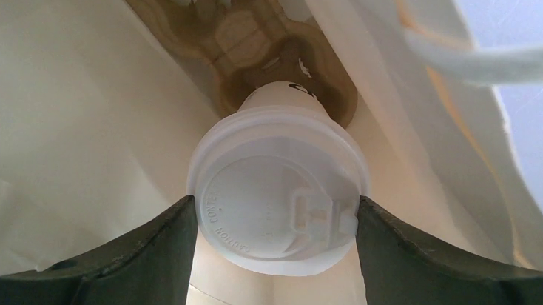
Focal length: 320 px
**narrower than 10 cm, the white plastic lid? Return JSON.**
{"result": true}

